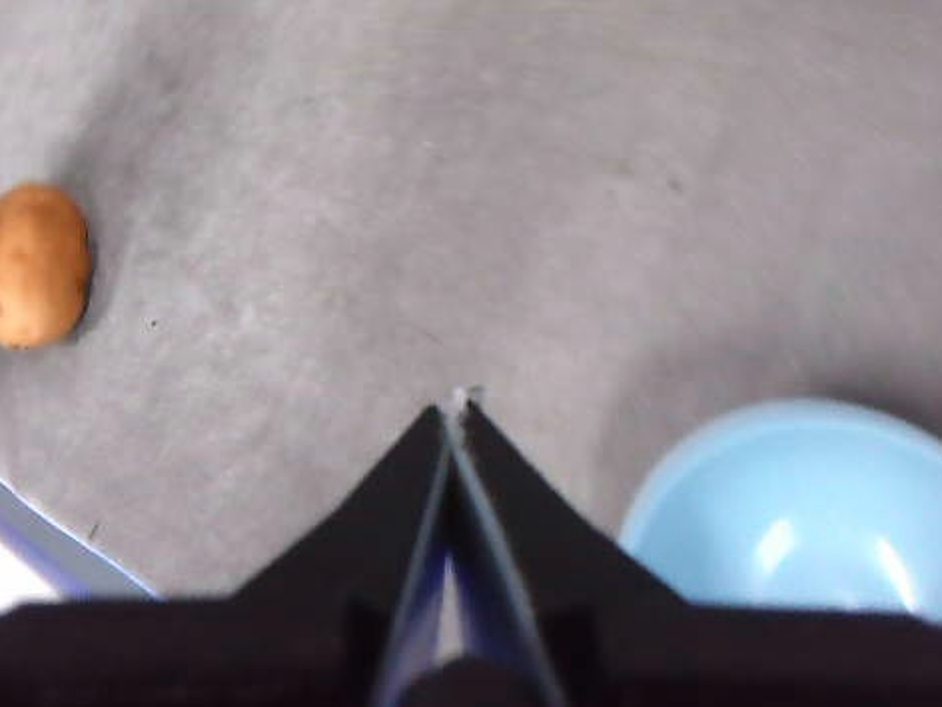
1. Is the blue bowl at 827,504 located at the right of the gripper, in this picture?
Yes
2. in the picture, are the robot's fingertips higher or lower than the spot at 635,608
Higher
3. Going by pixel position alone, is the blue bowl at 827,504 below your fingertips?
Yes
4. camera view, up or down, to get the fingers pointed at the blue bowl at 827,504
Down
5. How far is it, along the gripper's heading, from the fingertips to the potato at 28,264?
32.9 centimetres
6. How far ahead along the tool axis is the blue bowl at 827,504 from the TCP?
13.1 centimetres
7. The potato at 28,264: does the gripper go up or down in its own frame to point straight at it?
Down
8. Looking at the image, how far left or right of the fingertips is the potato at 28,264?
22.7 centimetres left
